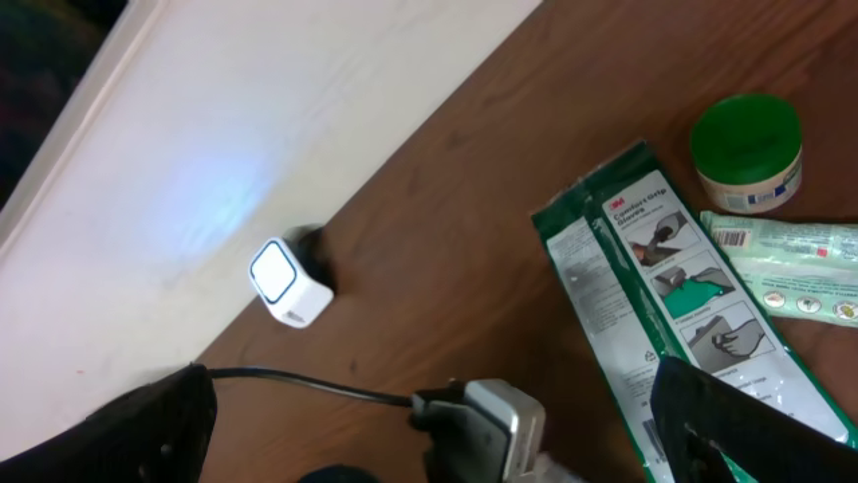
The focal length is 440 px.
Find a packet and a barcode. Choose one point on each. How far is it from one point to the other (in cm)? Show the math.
Packet: pixel (662, 302), depth ≈ 36.6 cm
Barcode: pixel (728, 236), depth ≈ 35.1 cm
Difference in the image plane ≈ 7.2 cm
Depth difference = 36.6 − 35.1 = 1.5 cm
Distance = √(difference in the image plane² + depth difference²) = √(7.2² + 1.5²) = 7.4 cm
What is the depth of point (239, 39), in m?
0.521
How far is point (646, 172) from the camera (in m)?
0.416
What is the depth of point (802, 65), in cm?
37.9
